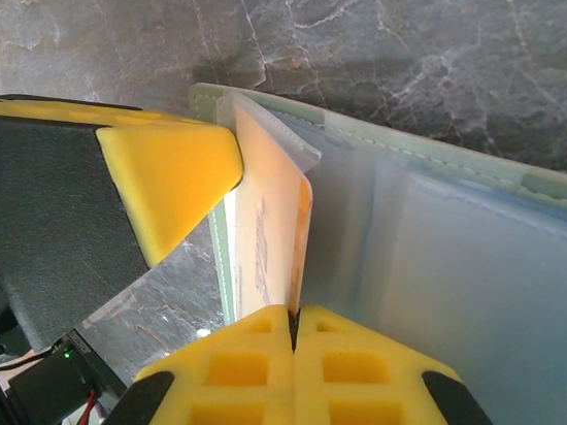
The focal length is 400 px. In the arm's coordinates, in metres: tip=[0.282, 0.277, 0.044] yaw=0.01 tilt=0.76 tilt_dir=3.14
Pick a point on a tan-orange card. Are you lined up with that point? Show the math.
Tan-orange card: at (274, 192)
Going straight down, the gripper lands at: (333, 296)
Gap right in the image ≈ -0.018 m
Gap up in the image ≈ 0.024 m
Image right, in the arm's axes = (cos(yaw), sin(yaw)) = (cos(0.01), sin(0.01)) = (1.000, 0.010)
Image up, in the arm's axes = (-sin(yaw), cos(yaw)) = (-0.010, 1.000)
Move = gap right * image right + gap up * image up = -0.018 * (1.000, 0.010) + 0.024 * (-0.010, 1.000) = (-0.018, 0.024) m
Target = tip + move = (0.282, 0.277) + (-0.018, 0.024) = (0.264, 0.301) m
Distance to move = sqrt((-0.018)^2 + 0.024^2) = 0.030 m
Lined up (within 0.02 m)? 0.030 >= 0.02, so no
